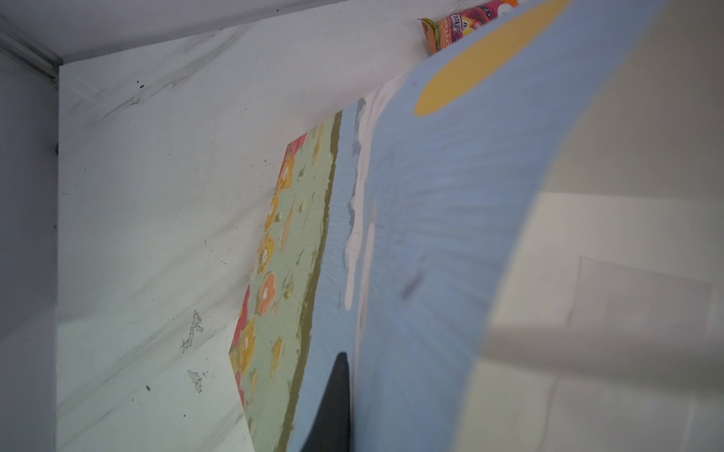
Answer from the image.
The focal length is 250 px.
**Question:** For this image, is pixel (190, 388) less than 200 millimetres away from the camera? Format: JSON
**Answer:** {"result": false}

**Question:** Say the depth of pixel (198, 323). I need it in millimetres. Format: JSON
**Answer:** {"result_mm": 321}

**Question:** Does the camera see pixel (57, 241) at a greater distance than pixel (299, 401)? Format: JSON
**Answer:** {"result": true}

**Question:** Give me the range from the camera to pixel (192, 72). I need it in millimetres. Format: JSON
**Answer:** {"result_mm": 385}

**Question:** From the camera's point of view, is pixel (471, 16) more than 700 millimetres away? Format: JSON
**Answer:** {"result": false}

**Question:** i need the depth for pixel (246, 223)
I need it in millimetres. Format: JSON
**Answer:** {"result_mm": 342}

